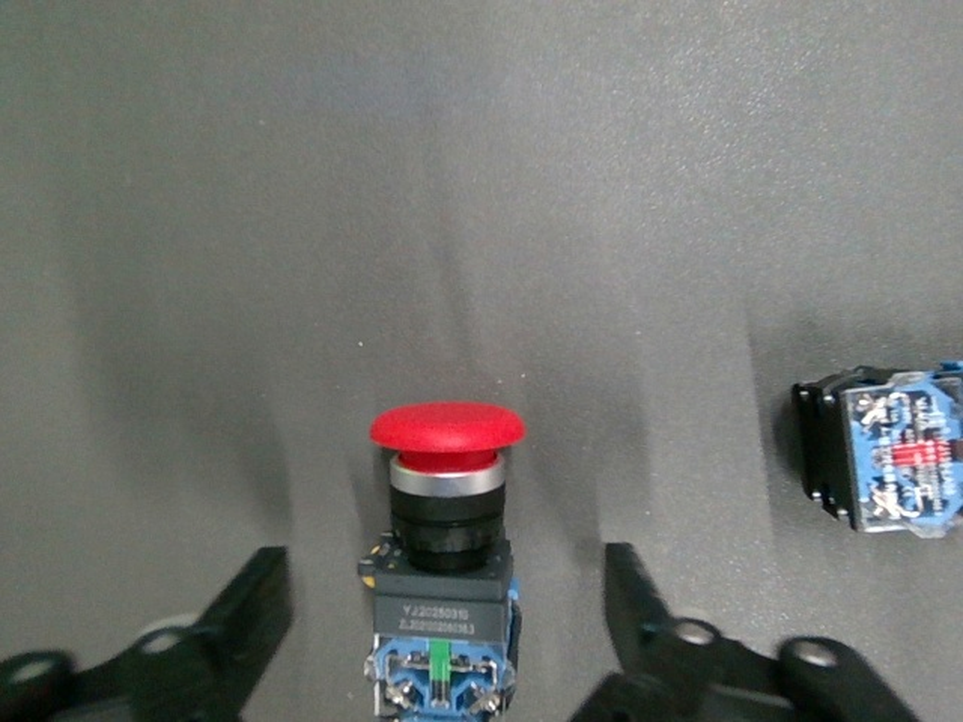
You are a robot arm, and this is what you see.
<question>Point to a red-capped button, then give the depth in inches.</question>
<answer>(447, 429), 5.3 inches</answer>
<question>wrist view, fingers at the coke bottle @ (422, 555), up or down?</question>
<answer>Can't see any coke bottle</answer>
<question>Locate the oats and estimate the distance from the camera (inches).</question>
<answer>Not in the image</answer>
